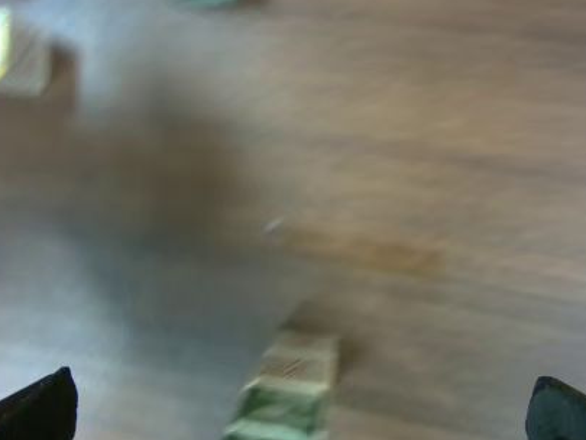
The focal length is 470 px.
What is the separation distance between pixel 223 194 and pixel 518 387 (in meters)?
0.176

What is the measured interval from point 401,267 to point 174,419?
0.149m

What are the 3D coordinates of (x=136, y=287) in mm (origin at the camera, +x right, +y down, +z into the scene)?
(-84, 36, 253)

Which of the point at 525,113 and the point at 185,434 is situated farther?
the point at 185,434

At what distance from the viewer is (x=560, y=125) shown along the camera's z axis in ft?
0.697

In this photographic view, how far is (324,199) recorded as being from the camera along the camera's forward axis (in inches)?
9.15

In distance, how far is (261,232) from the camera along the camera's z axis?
23.9 centimetres

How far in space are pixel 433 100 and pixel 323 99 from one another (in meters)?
0.052

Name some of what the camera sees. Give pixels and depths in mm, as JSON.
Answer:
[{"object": "blurred tower", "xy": [279, 417], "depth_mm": 162}]

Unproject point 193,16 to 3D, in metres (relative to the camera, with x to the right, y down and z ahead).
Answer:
(-0.049, -0.100, 0.233)

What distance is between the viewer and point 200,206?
0.243m

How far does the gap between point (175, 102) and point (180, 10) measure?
0.044 meters

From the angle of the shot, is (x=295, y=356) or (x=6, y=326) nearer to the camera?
(x=295, y=356)

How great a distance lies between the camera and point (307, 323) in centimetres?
24.0

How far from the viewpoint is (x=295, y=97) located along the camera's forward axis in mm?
230

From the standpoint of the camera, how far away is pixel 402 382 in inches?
9.27

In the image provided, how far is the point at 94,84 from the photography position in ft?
0.803
